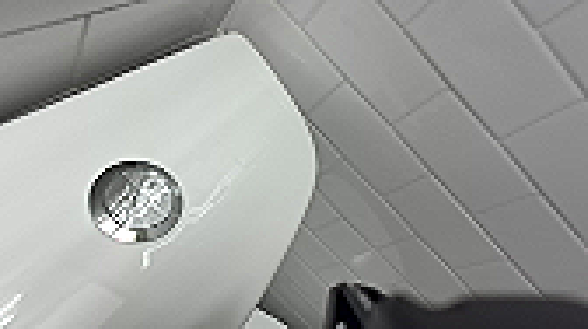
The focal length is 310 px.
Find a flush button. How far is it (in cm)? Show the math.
Location: (134, 201)
Opposite edges: (134, 162), (134, 243)
Size in the image = 243 - 162 = 81 px
True size ≈ 5.6 cm
Depth = focal length · true size / size in the image = 310 · 5.6 / 81 = 21.4 cm
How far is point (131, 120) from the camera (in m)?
0.235
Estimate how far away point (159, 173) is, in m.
0.227
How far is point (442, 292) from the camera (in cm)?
47.3
